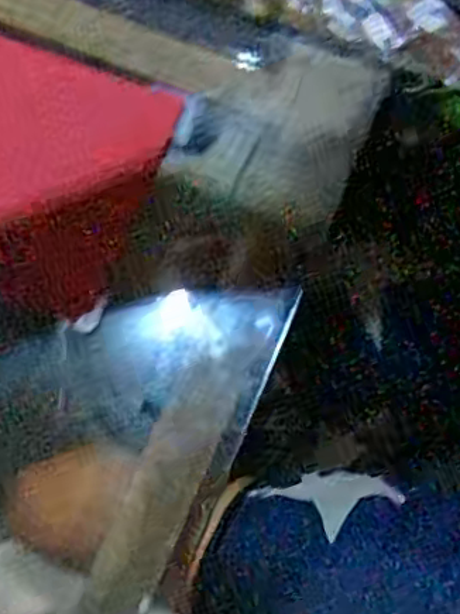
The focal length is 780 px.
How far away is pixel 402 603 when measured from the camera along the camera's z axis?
459 mm

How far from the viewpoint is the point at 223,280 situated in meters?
0.541

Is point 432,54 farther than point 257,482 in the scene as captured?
Yes

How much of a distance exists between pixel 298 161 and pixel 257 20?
0.099 metres

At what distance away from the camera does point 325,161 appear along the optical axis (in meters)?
0.548

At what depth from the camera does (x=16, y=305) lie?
0.505 metres

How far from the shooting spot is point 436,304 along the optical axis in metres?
0.537

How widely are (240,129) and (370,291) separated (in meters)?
0.139

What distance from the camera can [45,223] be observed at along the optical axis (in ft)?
1.690

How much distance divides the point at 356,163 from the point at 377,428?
18.1 cm

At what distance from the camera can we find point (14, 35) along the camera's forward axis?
0.535 metres

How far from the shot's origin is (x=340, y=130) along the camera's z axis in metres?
0.547

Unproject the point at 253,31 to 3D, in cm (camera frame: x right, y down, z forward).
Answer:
(1.6, -18.3, 55.4)

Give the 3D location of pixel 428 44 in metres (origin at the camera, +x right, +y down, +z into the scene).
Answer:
(0.134, -0.175, 0.553)

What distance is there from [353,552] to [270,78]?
31.7cm

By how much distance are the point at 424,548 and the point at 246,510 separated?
0.374 feet

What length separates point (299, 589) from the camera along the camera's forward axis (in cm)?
47.0

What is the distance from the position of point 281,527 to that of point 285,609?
0.168ft

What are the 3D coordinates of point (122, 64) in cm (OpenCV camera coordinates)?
(-7.1, -15.9, 54.2)
